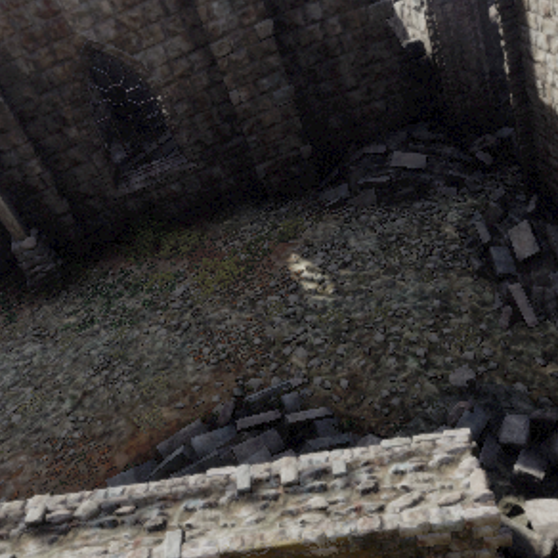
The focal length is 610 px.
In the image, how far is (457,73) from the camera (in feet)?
41.1

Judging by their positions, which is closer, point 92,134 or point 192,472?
point 192,472

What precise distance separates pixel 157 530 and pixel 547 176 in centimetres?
802

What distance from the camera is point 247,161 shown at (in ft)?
45.7

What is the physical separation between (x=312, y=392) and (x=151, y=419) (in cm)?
239

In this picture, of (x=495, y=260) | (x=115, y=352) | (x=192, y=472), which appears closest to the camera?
(x=192, y=472)

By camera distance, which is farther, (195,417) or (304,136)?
(304,136)

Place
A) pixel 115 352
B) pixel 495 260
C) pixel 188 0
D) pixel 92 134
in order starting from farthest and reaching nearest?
pixel 92 134
pixel 188 0
pixel 115 352
pixel 495 260

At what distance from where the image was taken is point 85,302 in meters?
12.5

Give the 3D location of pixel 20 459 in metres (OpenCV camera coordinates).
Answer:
(-3.88, 2.67, 9.46)

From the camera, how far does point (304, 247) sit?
1205 centimetres

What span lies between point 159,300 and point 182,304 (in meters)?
0.64

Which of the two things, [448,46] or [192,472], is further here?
[448,46]

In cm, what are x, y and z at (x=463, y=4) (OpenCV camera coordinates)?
(362, -540, 1156)

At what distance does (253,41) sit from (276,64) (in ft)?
2.22

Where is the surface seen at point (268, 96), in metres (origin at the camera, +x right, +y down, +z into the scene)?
(-0.22, -3.95, 12.87)

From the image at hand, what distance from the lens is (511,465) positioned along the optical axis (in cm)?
718

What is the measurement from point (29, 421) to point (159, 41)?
7.61 meters

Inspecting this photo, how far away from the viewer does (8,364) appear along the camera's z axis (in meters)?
11.6

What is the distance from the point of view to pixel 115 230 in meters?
14.5

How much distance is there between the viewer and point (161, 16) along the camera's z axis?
39.2 feet

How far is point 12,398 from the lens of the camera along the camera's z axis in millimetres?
10692

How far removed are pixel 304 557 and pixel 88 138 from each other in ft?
34.4
